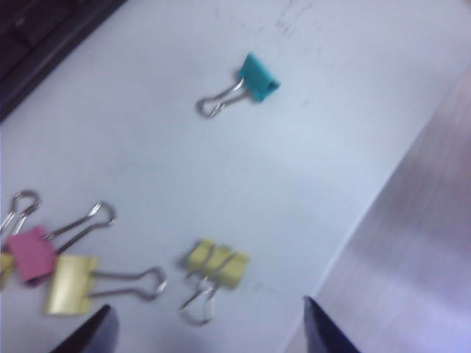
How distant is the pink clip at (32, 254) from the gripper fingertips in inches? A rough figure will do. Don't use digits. Four inches
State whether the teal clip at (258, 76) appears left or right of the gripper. Right
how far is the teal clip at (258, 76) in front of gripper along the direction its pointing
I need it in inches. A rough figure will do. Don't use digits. Five inches
